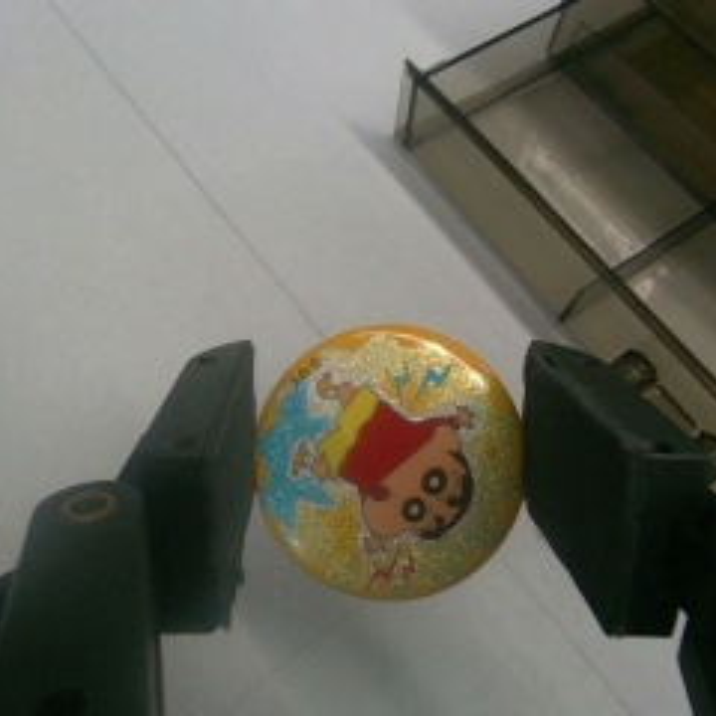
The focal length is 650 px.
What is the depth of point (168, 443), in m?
0.072
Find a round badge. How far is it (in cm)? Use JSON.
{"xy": [389, 448], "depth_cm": 8.5}
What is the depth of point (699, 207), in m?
0.196
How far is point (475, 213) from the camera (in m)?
0.187
